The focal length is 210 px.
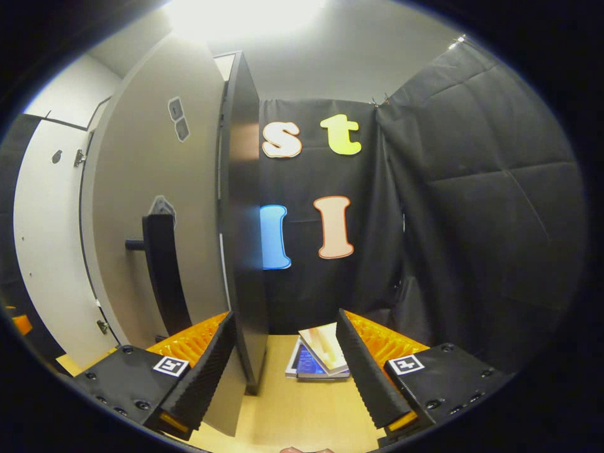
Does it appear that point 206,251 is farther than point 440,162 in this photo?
No

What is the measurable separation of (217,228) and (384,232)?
0.748 m

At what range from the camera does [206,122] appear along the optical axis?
24.9 cm

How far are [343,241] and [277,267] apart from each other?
0.305m

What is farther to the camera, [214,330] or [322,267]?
[322,267]

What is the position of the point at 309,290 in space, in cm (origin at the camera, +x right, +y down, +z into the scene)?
(3.6, 30.1, 79.2)

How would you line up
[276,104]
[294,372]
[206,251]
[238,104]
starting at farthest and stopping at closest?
1. [276,104]
2. [294,372]
3. [238,104]
4. [206,251]

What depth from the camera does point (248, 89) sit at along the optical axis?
1.354ft

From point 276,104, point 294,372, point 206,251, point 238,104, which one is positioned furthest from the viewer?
point 276,104

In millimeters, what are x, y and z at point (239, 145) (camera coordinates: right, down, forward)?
(-126, -191, 366)

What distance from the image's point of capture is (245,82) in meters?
0.372

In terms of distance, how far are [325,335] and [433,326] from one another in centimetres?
42.8

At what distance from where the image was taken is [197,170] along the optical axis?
0.769ft

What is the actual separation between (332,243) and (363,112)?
33.79 inches

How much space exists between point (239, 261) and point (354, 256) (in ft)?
2.009

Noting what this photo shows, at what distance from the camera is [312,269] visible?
799 millimetres

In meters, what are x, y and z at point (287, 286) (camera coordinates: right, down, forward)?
(-0.055, 0.277, 0.775)

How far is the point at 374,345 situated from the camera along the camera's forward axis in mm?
87

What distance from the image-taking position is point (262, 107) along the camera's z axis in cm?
84.4

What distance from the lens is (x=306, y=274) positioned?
2.601 ft

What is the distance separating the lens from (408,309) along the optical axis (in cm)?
70.6

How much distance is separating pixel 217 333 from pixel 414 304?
85.0cm
